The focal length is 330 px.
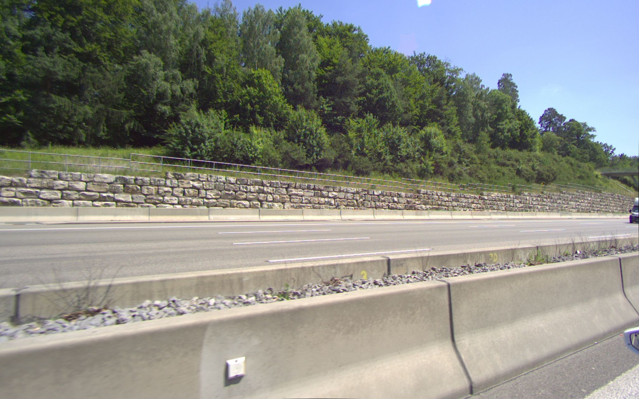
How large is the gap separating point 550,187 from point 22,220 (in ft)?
226

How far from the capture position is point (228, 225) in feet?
56.9

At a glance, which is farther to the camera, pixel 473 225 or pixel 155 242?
pixel 473 225

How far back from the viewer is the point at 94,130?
29.3m

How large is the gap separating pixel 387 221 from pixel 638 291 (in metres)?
18.3

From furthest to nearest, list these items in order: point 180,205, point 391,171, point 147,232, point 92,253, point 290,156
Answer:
point 391,171 → point 290,156 → point 180,205 → point 147,232 → point 92,253

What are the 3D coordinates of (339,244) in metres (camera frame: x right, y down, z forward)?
(0.62, 1.40, 11.16)

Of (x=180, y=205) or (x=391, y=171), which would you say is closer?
(x=180, y=205)

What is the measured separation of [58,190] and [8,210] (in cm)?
425

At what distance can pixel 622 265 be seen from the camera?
4.68 m

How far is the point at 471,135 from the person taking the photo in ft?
232

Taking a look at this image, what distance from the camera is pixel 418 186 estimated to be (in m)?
38.0

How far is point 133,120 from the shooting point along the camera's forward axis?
32.0m

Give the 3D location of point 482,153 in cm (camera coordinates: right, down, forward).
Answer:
(2693, -783, 5503)

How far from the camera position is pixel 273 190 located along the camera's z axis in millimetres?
28376

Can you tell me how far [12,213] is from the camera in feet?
55.1

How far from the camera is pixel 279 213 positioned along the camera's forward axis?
2428cm

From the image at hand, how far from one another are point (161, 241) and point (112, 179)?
49.2ft

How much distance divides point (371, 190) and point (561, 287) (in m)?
30.5

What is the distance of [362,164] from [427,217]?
11717 millimetres

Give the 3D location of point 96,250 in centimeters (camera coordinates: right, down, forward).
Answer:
(-606, 126, 880)

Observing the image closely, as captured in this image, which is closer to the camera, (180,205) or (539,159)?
(180,205)

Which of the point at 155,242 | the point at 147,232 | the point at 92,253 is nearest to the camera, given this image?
the point at 92,253
